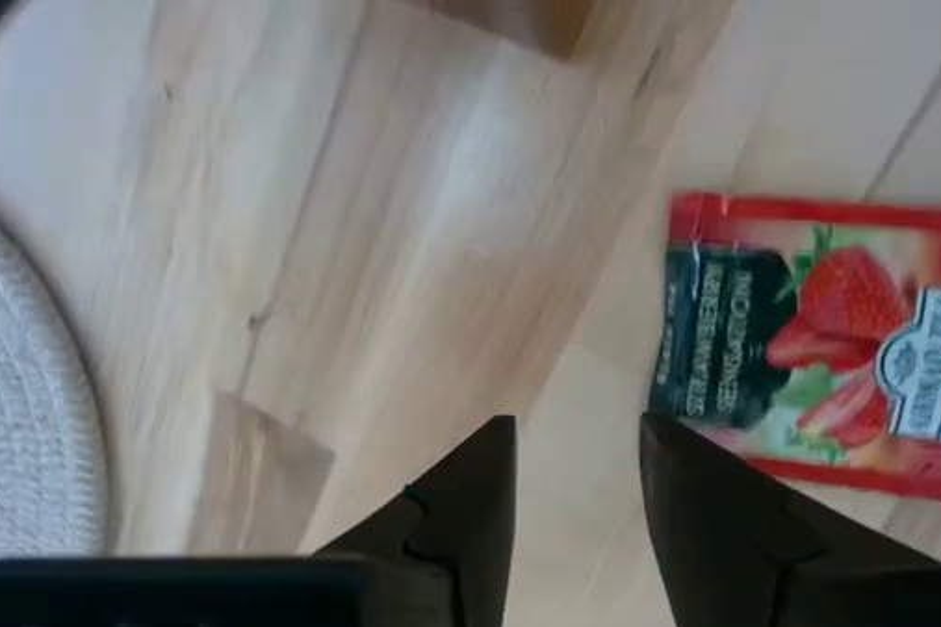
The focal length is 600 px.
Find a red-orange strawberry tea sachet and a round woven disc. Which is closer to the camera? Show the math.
Red-orange strawberry tea sachet: at (843, 305), depth ≈ 13.1 cm
Round woven disc: at (17, 475), depth ≈ 18.5 cm
Compare the depths: 13.1 < 18.5
Closer to the camera: red-orange strawberry tea sachet
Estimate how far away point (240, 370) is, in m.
0.17
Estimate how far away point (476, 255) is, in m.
0.15
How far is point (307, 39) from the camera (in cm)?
14.4
